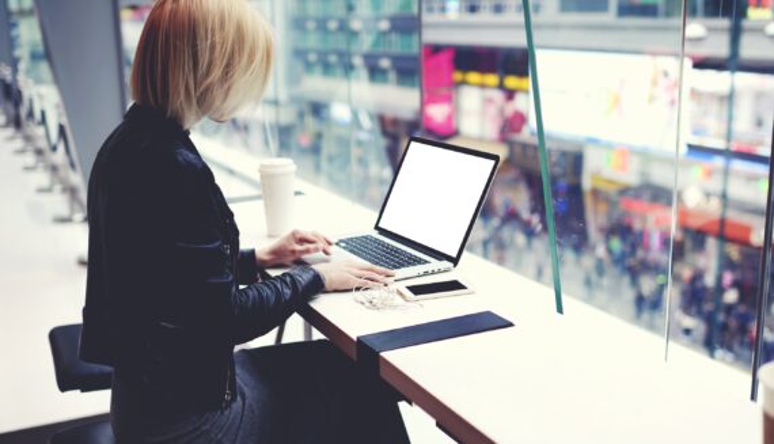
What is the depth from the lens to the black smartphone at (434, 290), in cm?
164.8
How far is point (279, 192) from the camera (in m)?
2.105
